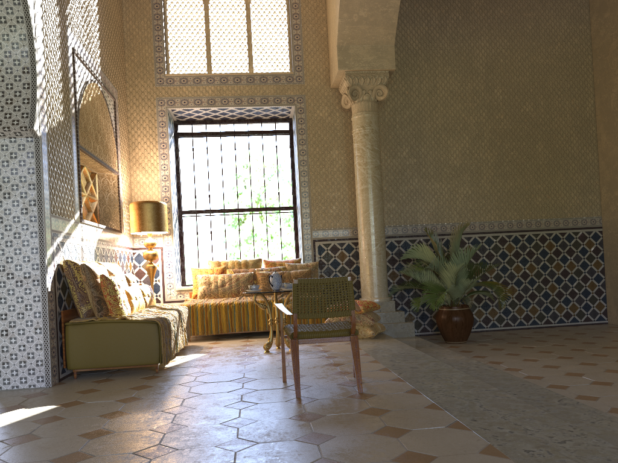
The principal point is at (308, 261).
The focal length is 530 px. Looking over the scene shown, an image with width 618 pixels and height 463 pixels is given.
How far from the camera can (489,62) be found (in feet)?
40.9

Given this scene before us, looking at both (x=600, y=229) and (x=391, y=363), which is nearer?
(x=391, y=363)

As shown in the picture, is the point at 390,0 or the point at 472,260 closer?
the point at 390,0

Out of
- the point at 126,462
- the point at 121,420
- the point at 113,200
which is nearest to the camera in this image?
the point at 126,462

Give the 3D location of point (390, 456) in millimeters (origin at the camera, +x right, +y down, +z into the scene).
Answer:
(558, 1330, 3645)

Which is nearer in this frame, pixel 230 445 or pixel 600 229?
pixel 230 445

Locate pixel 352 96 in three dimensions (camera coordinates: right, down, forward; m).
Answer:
(0.92, -3.46, 11.18)

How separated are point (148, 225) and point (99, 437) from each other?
664cm

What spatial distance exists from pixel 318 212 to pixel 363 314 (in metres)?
3.25

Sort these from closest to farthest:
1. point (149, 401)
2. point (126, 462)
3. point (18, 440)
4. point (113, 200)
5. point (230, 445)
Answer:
point (126, 462)
point (230, 445)
point (18, 440)
point (149, 401)
point (113, 200)

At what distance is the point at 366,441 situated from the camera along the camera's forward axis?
3.96m

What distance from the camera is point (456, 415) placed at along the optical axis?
451cm

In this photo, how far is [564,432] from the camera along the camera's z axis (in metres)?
3.95

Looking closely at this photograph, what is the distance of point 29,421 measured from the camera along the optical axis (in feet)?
16.5

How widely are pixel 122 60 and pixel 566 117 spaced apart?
401 inches

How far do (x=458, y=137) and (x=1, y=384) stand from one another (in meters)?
10.3

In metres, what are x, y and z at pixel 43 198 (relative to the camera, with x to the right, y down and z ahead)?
(-3.28, -0.78, 6.60)

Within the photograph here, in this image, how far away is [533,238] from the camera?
1250cm

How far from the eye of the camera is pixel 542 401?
5488mm

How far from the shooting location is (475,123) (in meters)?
12.4

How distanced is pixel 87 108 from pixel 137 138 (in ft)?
9.60

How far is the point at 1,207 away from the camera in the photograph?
21.5 feet

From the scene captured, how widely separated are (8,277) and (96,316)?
1183mm
